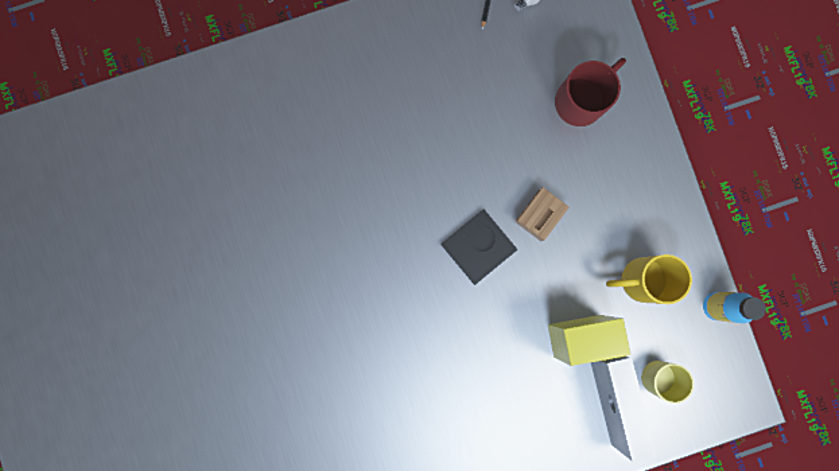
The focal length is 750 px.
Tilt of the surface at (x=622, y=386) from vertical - 89°
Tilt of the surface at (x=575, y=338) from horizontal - 0°
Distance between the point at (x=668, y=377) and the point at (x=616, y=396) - 15 centimeters
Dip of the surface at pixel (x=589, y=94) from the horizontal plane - 0°
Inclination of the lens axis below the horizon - 86°
